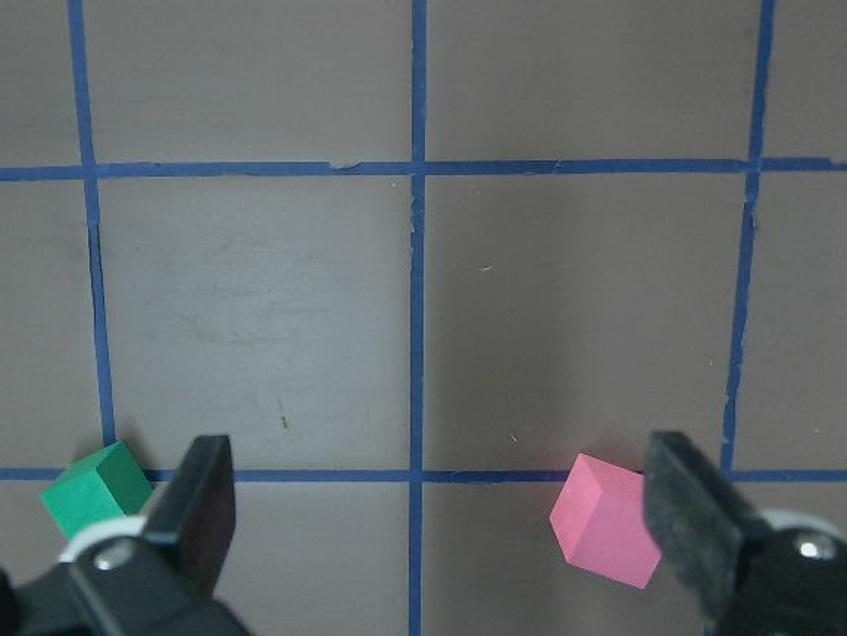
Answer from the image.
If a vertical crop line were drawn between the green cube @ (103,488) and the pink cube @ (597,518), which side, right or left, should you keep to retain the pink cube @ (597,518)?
right
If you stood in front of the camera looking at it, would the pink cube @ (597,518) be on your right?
no
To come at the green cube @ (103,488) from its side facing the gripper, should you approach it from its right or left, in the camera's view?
right
